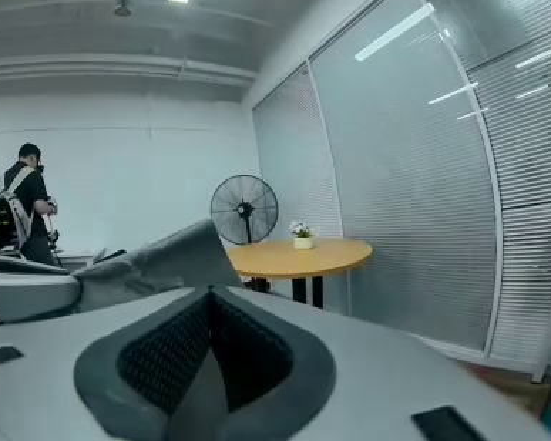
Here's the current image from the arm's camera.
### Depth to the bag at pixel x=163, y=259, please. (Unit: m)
0.17 metres

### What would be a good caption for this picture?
A gripper's view of a bright room with a fan, a table and a person off to the left.

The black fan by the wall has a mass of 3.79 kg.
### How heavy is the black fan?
The black fan has a mass of 3.79 kg.

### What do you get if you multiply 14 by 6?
84

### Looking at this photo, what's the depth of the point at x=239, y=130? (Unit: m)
2.82 metres

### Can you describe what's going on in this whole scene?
This is a white-walled room with pipes along the ceiling and a wall of glass panels on the right. A person in dark clothes with a backpack stands on the left, while a black fan and a wooden table with a small potted plant are in the background. The gripper's fingers and a crumpled piece of grey material are in the foreground.

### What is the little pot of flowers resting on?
The pot of flowers is on the round wooden table.

